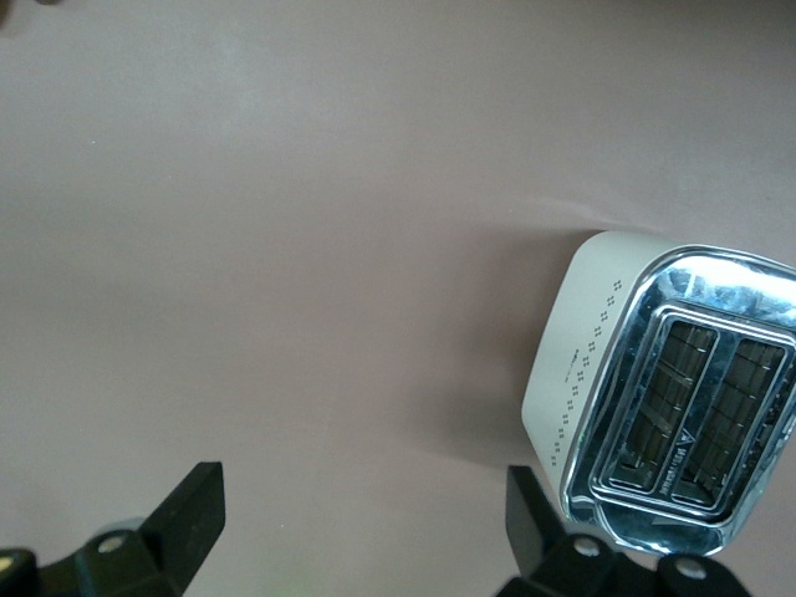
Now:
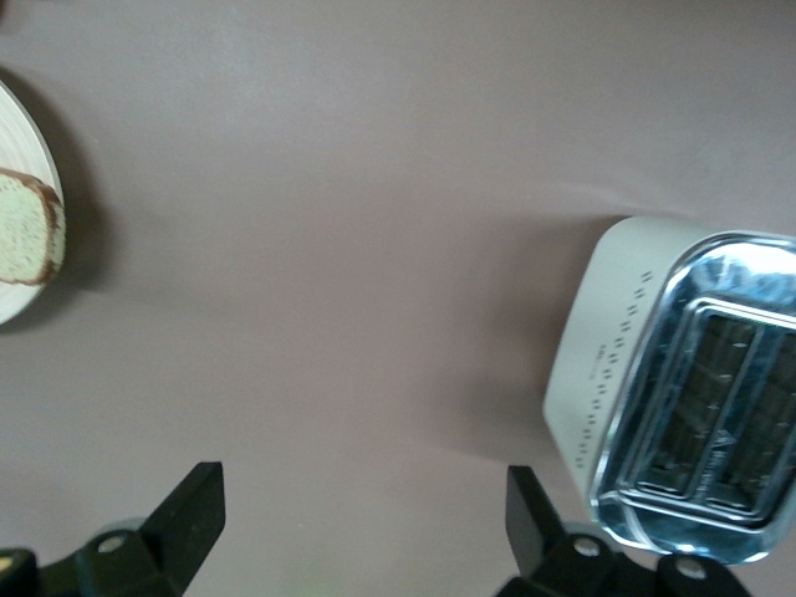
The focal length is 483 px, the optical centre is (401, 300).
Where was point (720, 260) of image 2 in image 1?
[683, 270]
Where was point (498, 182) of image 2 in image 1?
[481, 194]
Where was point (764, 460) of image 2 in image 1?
[723, 459]
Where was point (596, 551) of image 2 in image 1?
on the gripper
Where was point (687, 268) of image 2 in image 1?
[653, 277]
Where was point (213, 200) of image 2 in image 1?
[207, 204]
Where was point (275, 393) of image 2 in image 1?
[261, 394]
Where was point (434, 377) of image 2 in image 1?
[417, 380]
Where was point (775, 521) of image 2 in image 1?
[733, 516]
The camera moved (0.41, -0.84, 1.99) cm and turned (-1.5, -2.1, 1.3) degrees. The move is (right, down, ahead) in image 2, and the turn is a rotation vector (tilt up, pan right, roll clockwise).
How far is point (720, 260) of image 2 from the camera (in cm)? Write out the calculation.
Match in image 1: (683, 270)
Lens distortion: small
With the camera's turn undone = (683, 270) rotated by (1.5, 2.1, -1.3) degrees = (707, 250)
Parallax in x = 707 − 720 = -13 px
Pixels from centre = 707 − 401 = 306 px
Depth = (focal length × move right − pixels from centre × move ahead) ÷ parallax = (483 × 0.41 − 306 × 1.99) ÷ (-13) = (198.03 − 608.94) ÷ (-13) = -410.91 ÷ (-13) = 31.6 cm
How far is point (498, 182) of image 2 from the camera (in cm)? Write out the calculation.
Match in image 1: (481, 194)
Lens distortion: small
With the camera's turn undone = (481, 194) rotated by (1.5, 2.1, -1.3) degrees = (497, 178)
Parallax in y = 178 − 182 = -4 px, too small to triangulate
Depth by eye ≈ 47.7 cm
